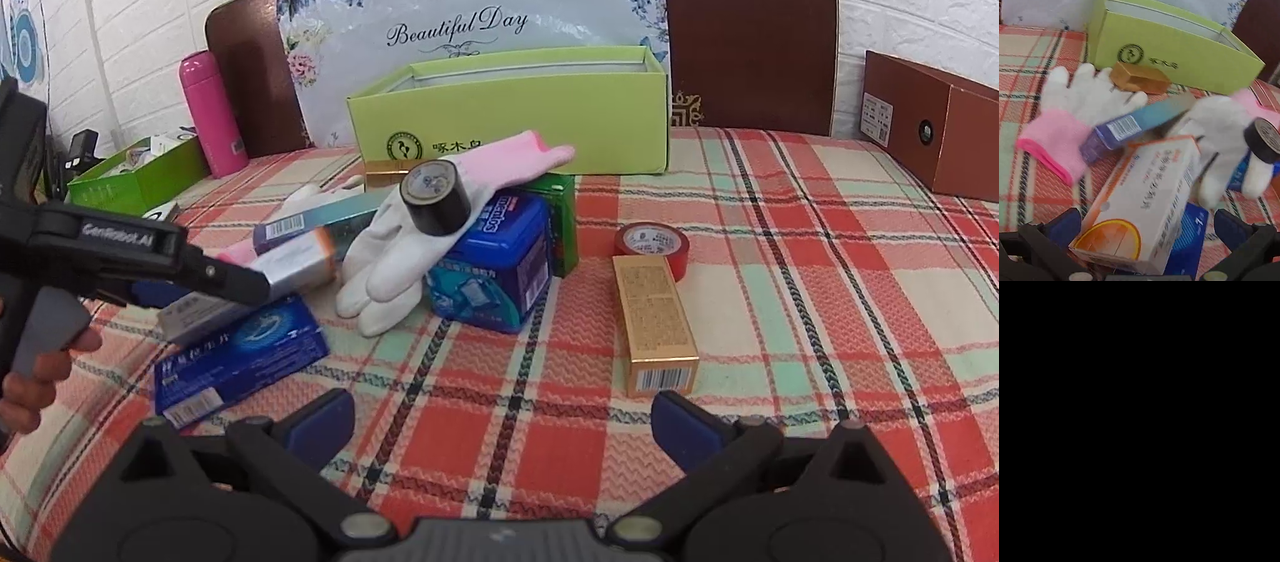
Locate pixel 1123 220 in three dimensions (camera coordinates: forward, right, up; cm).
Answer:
(12.9, -1.0, -4.7)

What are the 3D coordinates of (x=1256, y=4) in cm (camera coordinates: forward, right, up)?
(40.4, 26.2, 31.8)

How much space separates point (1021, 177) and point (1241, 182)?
8.36 inches

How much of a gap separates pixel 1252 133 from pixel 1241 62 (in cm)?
19.5

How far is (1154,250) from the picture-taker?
0.11 meters

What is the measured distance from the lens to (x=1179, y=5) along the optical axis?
0.40m

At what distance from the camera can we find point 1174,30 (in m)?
0.27

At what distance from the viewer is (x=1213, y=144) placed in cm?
22.4

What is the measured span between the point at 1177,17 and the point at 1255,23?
204mm

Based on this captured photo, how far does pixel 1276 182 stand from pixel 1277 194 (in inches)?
0.64

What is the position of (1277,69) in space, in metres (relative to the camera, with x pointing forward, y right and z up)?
(0.561, 0.404, 0.218)

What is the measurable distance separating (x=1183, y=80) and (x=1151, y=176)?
236 mm

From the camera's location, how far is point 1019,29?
1.099ft

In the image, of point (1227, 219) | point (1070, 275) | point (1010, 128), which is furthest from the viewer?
point (1010, 128)

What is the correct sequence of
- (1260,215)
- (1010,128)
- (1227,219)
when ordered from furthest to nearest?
(1260,215) → (1010,128) → (1227,219)

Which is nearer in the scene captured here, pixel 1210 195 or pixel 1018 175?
pixel 1018 175

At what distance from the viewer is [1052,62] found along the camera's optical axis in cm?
28.6

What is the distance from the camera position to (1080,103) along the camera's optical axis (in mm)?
222

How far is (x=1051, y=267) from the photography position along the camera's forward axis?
2.50 inches

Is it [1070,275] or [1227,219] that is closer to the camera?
[1070,275]

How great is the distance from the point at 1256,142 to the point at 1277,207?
0.12 m

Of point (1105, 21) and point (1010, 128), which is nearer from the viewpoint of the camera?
point (1010, 128)

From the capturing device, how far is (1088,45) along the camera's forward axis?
34.4cm
